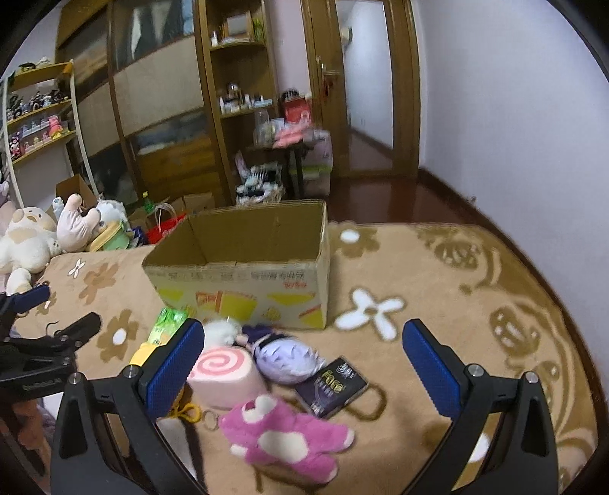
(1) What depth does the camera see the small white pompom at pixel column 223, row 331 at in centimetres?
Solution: 24.7 centimeters.
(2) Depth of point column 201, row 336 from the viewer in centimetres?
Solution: 9.8 centimeters.
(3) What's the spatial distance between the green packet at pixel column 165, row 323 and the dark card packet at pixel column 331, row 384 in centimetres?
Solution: 23.7 centimeters.
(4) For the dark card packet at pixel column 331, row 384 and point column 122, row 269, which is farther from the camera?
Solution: Point column 122, row 269.
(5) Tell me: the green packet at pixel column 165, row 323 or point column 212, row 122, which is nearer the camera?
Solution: The green packet at pixel column 165, row 323.
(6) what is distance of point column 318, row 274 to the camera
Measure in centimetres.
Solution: 23.9 centimeters.
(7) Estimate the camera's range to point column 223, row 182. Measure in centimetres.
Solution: 132.3 centimeters.
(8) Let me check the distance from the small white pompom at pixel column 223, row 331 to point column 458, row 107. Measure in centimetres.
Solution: 178.2 centimeters.
